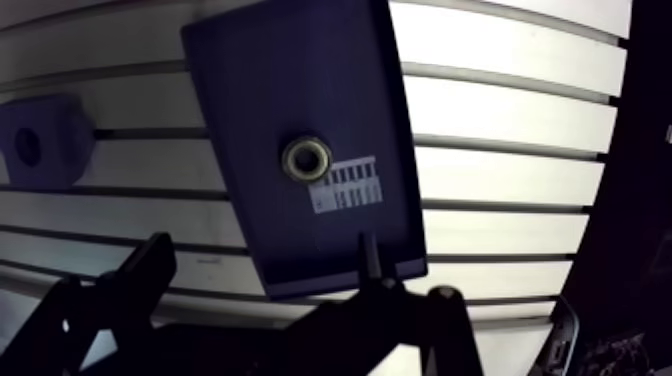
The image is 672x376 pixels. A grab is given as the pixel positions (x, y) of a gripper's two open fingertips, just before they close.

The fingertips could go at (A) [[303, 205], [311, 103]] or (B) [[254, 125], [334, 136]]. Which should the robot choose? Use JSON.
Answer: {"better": "A", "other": "slips"}

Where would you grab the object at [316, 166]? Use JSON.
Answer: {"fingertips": [[268, 149], [346, 163]]}

